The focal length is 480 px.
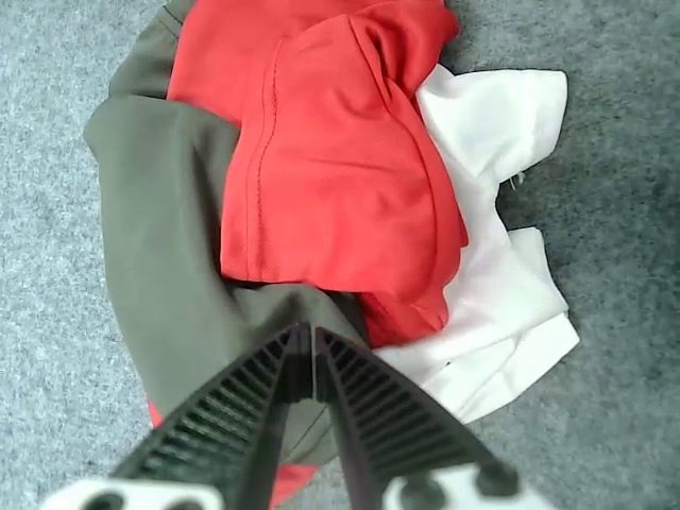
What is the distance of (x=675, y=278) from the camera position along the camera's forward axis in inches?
8.71

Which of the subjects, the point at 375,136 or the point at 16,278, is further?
the point at 16,278

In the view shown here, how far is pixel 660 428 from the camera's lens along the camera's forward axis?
0.726 feet

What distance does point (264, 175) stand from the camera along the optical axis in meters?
0.208

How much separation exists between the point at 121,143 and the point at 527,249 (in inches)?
7.90

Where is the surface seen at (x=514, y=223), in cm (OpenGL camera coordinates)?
(8.8, 1.6, -24.0)

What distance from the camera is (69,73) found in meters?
0.316

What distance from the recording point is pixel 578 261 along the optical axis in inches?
9.14

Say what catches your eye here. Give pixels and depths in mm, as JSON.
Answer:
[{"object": "red shirt", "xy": [341, 159], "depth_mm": 194}, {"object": "olive-grey shirt", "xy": [158, 243], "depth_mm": 225}, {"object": "white shirt", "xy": [500, 243], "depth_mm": 209}]

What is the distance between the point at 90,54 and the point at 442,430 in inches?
12.94

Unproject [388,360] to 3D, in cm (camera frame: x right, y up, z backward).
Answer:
(2.2, -4.6, -21.0)

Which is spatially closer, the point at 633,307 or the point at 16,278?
the point at 633,307

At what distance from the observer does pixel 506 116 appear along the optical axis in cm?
21.5

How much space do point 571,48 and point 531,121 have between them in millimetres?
53

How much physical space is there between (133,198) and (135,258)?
30 millimetres

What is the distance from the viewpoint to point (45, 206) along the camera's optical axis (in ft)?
1.045

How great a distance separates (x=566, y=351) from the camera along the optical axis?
0.225m

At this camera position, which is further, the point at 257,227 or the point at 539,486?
the point at 539,486
